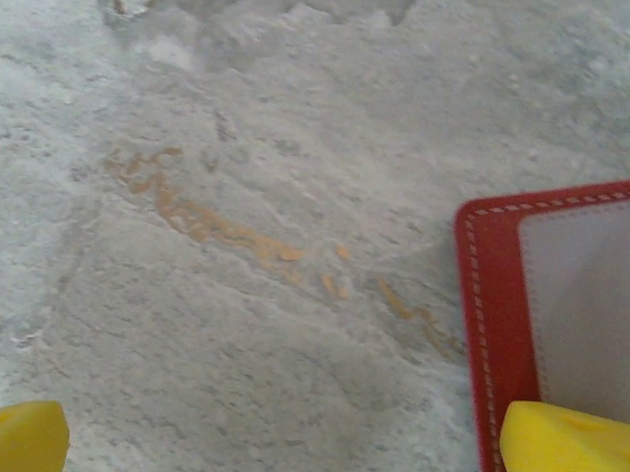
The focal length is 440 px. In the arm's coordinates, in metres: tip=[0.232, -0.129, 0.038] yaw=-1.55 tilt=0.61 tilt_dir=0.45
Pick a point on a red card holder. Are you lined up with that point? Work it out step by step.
Red card holder: at (538, 252)
Going straight down, the gripper lands at: (309, 402)
Offset right in the picture ≈ 0.056 m
Offset up in the picture ≈ 0.039 m
Picture right, in the arm's axes = (cos(yaw), sin(yaw)) = (cos(-1.55), sin(-1.55)) = (0.021, -1.000)
Picture up, in the arm's axes = (-sin(yaw), cos(yaw)) = (1.000, 0.021)
Move = offset right * picture right + offset up * picture up = 0.056 * (0.021, -1.000) + 0.039 * (1.000, 0.021) = (0.040, -0.055) m
New position = tip + move = (0.232, -0.129) + (0.040, -0.055) = (0.272, -0.184) m
Length of the move = sqrt(0.040^2 + (-0.055)^2) = 0.068 m
Lined up (within 0.02 m)? 0.068 >= 0.02, so no
